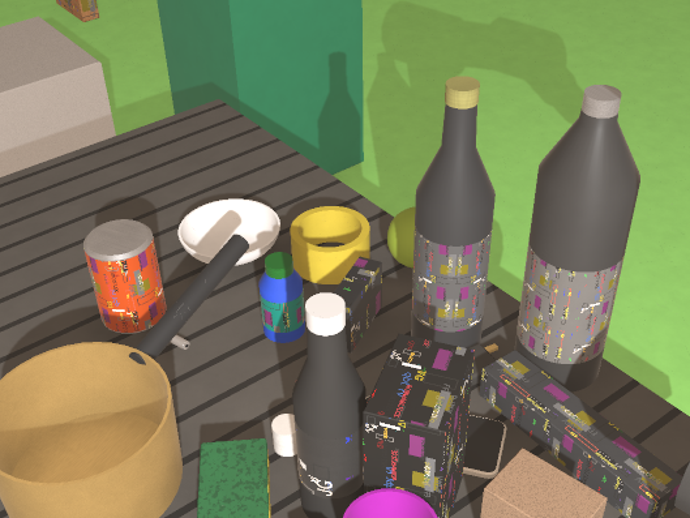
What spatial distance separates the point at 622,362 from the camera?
2.157m

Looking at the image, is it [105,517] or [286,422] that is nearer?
[105,517]

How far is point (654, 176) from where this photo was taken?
280.4 cm

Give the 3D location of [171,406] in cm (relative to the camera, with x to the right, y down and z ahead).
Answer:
(-15.3, 13.0, 77.8)

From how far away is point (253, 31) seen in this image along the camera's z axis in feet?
7.870

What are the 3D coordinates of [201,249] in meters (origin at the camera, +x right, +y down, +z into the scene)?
(-0.178, -0.011, 1.102)

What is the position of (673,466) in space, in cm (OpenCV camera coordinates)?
(30.3, 19.2, 83.0)

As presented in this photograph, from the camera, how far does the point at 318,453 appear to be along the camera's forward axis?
724mm

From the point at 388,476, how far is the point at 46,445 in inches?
14.06

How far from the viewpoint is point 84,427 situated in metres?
0.874

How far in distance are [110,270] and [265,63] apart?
1640 millimetres

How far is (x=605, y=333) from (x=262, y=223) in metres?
0.452

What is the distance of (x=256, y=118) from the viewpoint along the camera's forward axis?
2.545 meters

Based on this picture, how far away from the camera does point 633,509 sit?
0.772 meters

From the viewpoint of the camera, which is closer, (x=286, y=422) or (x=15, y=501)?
(x=15, y=501)

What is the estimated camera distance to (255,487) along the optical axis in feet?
2.548

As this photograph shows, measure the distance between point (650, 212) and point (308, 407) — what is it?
2177mm

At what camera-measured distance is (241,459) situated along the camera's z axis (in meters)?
0.801

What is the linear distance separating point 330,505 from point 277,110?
193.6 centimetres

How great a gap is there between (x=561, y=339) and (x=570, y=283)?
0.228ft
